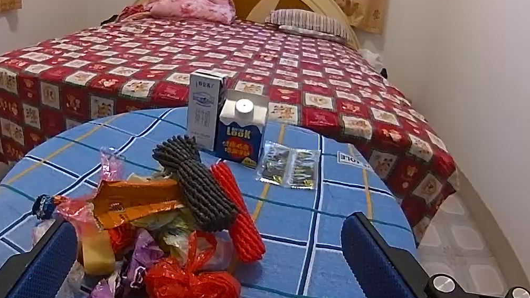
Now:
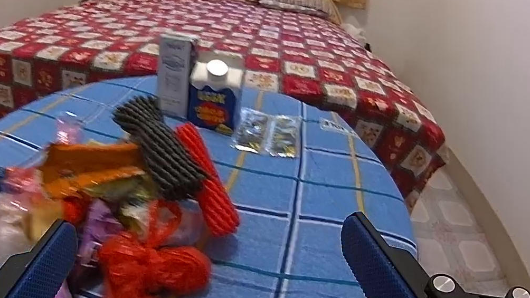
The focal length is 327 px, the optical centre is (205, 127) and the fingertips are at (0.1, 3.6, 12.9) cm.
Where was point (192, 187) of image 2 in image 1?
[227, 220]
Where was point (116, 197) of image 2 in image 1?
[158, 227]
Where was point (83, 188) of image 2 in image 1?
[131, 219]
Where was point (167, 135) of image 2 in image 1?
[204, 174]
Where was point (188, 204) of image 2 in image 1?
[221, 234]
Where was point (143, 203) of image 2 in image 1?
[182, 233]
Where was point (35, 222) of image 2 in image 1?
[84, 249]
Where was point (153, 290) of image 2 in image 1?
out of view
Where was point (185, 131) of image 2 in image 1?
[219, 170]
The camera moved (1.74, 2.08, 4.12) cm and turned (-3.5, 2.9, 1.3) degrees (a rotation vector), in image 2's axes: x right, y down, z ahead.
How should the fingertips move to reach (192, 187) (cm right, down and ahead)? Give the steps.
In image 1: (227, 220)
Lens distortion: small
Without the rotation = (227, 220) rotated by (3.5, -2.9, -1.3) degrees = (212, 198)
Shift in x = 212 − 192 = 20 px
Pixels from centre = 212 − 205 = 7 px
Depth = (focal length × move right − pixels from centre × move ahead) / shift = (327 × 1.74 − 7 × 4.12) / 20 = (568.98 − 28.84) / 20 = 540.14 / 20 = 27.0 cm
Right of the camera = (x − centre x) × depth / focal length = (192 − 205) × 27.0 / 327 = -1.1 cm
Down from the camera = (y − centre y) × depth / focal length = (187 − 127) × 27.0 / 327 = 5.0 cm
From the fingertips = (right, down, depth) − fingertips = (-1.1, 5.0, 27.0) − (0.1, 3.6, 12.9) = (-1.2, 1.4, 14.1) cm
Between the fingers? no
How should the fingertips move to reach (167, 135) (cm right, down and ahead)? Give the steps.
In image 1: (204, 174)
Lens distortion: small
Without the rotation = (204, 174) rotated by (3.5, -2.9, -1.3) degrees = (188, 154)
Shift in x = 188 − 167 = 21 px
Pixels from centre = 188 − 205 = -17 px
Depth = (focal length × move right − pixels from centre × move ahead) / shift = (327 × 1.74 − (-17) × 4.12) / 21 = (568.98 − (-70.04)) / 21 = 639.02 / 21 = 30.4 cm
Right of the camera = (x − centre x) × depth / focal length = (167 − 205) × 30.4 / 327 = -3.5 cm
Down from the camera = (y − centre y) × depth / focal length = (135 − 127) × 30.4 / 327 = 0.7 cm
From the fingertips = (right, down, depth) − fingertips = (-3.5, 0.7, 30.4) − (0.1, 3.6, 12.9) = (-3.6, -2.9, 17.5) cm
Between the fingers? no
